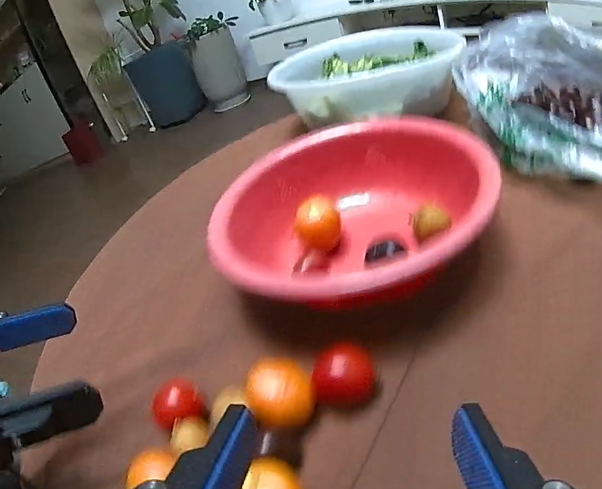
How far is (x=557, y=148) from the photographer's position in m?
0.252

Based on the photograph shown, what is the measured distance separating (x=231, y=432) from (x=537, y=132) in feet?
0.970

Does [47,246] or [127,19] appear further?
[127,19]

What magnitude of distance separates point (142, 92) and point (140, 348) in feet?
8.341

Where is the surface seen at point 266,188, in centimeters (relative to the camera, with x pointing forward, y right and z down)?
(32.4, -2.8, -4.5)

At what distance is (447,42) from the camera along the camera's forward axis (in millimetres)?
434

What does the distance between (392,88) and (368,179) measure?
0.110 metres

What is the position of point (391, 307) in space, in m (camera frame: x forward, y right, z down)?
(0.244, 0.056, 0.038)

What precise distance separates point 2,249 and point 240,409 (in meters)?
3.009

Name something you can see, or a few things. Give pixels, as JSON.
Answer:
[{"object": "red bowl", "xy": [251, 252]}]

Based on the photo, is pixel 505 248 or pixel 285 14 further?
pixel 285 14

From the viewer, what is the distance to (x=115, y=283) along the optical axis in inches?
15.06

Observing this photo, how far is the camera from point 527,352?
18.8 cm

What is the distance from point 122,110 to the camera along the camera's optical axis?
2745mm

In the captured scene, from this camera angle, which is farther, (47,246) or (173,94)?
(173,94)

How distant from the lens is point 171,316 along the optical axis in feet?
1.011

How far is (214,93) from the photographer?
229.9cm

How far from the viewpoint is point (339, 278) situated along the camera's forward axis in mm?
195
